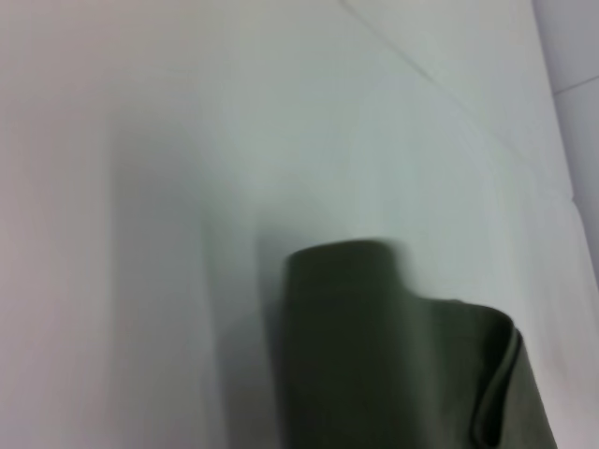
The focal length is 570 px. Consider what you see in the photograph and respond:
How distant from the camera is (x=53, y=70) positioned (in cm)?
19.5

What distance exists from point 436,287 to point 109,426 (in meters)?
0.258

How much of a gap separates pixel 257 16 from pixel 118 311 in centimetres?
18.2

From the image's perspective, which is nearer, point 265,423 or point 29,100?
point 29,100

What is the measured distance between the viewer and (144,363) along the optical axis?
191 millimetres

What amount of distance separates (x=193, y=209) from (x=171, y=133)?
3.2 centimetres

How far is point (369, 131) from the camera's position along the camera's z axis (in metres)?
0.366

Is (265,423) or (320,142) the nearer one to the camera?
(265,423)

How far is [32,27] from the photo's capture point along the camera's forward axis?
19.3cm

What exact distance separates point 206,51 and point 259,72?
36 mm

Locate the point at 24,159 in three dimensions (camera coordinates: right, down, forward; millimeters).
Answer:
(-84, -21, 179)

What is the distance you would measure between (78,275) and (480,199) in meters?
0.395

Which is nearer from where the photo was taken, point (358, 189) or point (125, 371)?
point (125, 371)

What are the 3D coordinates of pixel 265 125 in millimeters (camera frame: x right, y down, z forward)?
(-14, -50, 280)

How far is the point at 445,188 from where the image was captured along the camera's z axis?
0.442 metres

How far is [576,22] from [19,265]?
92.3 centimetres

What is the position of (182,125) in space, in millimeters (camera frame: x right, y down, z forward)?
(-46, -42, 236)

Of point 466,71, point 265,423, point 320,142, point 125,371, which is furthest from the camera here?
point 466,71

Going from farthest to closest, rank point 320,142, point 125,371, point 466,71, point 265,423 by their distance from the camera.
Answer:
point 466,71
point 320,142
point 265,423
point 125,371

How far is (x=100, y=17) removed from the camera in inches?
8.54

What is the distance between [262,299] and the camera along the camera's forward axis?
0.809ft

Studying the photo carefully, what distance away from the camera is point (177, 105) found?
0.236 meters

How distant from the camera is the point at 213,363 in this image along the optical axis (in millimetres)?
216
